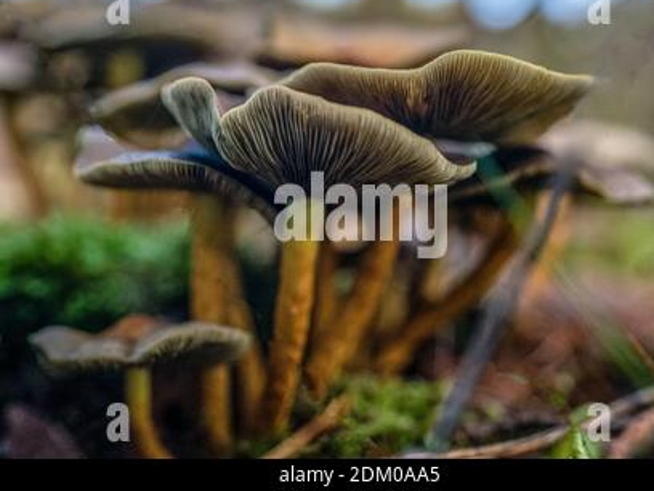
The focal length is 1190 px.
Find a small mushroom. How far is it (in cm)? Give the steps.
Position in the image: (452, 95)
Endpoints: (282, 82), (584, 95)
Size in the image = √((584 - 282)² + (95 - 82)²) = 302 px
Physical size ≈ 5.9 cm
Depth = focal length · physical size / size in the image = 1190 · 5.9 / 302 = 23.2 cm
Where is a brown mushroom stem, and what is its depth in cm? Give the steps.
Position in the image: (220, 310)
Endpoints: (210, 198), (230, 448)
Size in the image = √((230 - 210)² + (448 - 198)²) = 251 px
Physical size ≈ 5.7 cm
Depth = focal length · physical size / size in the image = 1190 · 5.7 / 251 = 27.0 cm
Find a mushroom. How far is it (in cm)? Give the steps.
Position in the image: (274, 162)
Endpoints: (262, 89), (284, 426)
Size in the image = √((284 - 262)² + (426 - 89)²) = 338 px
Physical size ≈ 6.5 cm
Depth = focal length · physical size / size in the image = 1190 · 6.5 / 338 = 22.9 cm
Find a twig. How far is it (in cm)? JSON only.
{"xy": [555, 430], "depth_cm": 26.1}
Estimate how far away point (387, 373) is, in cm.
30.6
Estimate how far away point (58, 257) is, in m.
0.297
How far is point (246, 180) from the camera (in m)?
0.241
